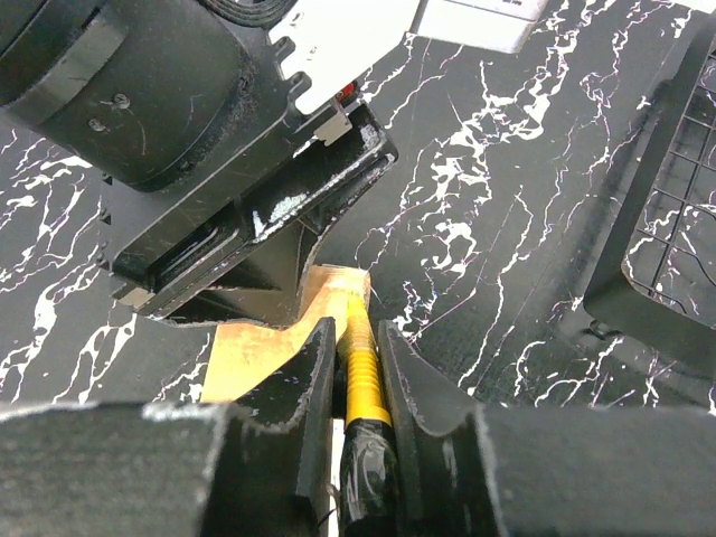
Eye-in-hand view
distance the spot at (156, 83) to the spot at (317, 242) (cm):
6.9
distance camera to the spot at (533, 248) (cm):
30.6
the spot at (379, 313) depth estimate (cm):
29.2
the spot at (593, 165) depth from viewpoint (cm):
33.1
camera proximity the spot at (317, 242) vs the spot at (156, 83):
spot at (156, 83)
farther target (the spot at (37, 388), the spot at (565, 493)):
spot at (37, 388)
